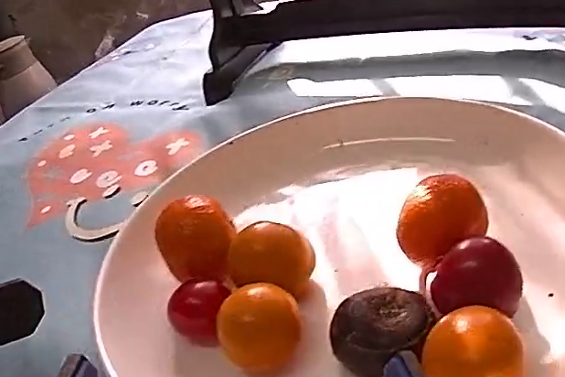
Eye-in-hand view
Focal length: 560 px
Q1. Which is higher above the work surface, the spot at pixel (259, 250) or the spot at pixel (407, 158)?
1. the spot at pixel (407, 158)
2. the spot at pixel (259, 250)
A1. 2. the spot at pixel (259, 250)

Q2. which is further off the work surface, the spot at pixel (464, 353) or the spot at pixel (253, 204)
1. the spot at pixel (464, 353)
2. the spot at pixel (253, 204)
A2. 1. the spot at pixel (464, 353)

